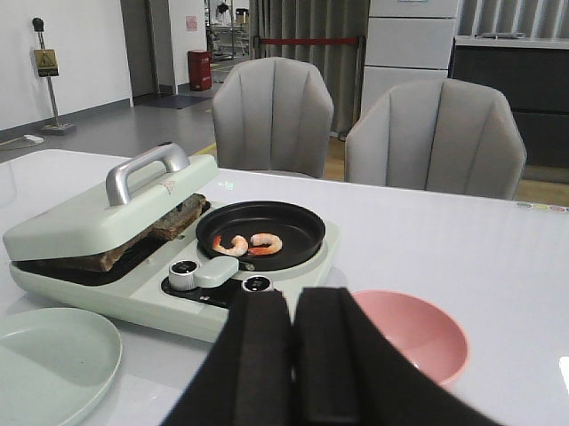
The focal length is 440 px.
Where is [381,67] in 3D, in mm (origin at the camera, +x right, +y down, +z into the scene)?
(713, -971, 3144)

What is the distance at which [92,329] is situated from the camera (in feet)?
1.55

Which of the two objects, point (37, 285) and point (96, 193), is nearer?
point (37, 285)

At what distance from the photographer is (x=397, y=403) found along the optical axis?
6.8cm

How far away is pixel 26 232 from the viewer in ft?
1.58

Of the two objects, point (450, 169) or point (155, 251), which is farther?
point (450, 169)

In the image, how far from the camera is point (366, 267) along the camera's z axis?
2.029ft

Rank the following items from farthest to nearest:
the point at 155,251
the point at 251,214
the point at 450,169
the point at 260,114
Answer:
the point at 260,114, the point at 450,169, the point at 251,214, the point at 155,251

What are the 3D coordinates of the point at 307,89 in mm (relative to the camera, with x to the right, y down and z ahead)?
(100, -454, 1752)

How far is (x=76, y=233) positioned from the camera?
0.44m

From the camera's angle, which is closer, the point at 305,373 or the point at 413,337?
the point at 305,373

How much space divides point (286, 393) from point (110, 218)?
16.02 inches

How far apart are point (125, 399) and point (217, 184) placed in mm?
558

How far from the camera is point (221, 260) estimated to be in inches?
17.67

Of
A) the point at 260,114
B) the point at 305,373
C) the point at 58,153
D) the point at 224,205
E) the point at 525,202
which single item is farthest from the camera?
the point at 260,114

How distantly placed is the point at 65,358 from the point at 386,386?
0.46 metres

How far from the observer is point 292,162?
1.87 metres

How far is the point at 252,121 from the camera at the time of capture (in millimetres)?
1821

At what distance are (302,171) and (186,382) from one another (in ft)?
4.82

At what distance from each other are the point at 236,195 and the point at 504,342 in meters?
0.53

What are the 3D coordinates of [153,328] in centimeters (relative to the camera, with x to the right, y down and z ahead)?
(-14.3, 14.1, 49.0)

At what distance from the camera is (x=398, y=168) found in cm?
132.7
